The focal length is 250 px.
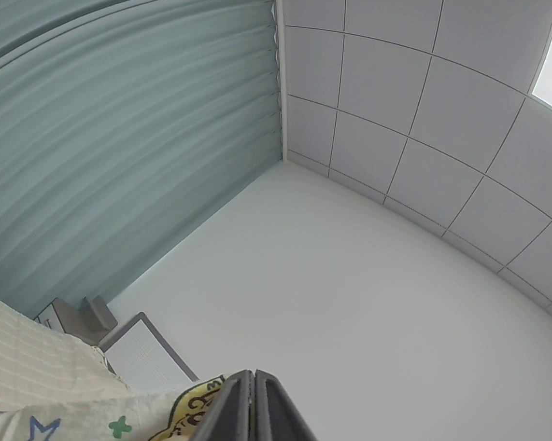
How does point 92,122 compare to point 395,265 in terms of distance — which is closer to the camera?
point 92,122

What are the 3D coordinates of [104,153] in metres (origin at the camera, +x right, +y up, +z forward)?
(-0.964, 0.406, 1.217)

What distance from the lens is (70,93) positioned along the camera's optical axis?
92.0 cm

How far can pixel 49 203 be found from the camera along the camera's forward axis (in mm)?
1052

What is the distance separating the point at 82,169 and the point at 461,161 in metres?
2.40

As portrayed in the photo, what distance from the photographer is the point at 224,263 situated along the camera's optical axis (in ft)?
6.25

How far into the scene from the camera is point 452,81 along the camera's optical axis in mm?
1281

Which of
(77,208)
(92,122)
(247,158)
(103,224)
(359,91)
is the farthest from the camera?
(247,158)

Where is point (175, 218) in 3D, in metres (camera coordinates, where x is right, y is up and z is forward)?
(-0.807, 0.027, 1.913)

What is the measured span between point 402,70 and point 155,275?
2349mm

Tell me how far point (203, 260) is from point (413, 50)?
2101 mm

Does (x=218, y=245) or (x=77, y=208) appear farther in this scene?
(x=218, y=245)

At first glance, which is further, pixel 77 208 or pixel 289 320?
pixel 289 320

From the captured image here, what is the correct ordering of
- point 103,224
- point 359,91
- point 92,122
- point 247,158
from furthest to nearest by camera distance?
1. point 247,158
2. point 359,91
3. point 103,224
4. point 92,122

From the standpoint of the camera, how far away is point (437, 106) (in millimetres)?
1447

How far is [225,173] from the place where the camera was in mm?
2168

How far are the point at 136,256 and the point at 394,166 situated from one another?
2188 millimetres

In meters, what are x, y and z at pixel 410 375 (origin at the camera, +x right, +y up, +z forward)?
(0.861, -0.935, 1.291)

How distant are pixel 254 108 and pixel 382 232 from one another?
1509 mm

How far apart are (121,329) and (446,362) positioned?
7.483 feet

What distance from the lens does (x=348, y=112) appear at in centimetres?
194.3

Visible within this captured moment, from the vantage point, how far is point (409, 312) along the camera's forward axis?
1.58 meters

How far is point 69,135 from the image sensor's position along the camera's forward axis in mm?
1011
